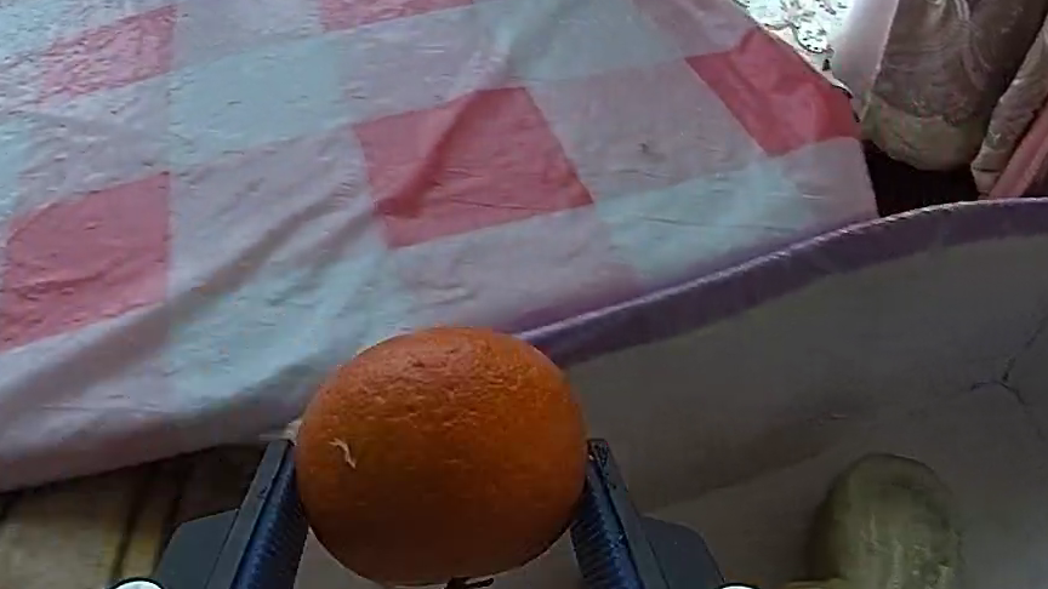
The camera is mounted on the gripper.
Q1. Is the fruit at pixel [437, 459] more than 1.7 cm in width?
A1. yes

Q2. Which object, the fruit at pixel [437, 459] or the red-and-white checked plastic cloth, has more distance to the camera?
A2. red-and-white checked plastic cloth

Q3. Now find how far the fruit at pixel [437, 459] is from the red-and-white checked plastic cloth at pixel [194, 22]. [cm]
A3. 23.7

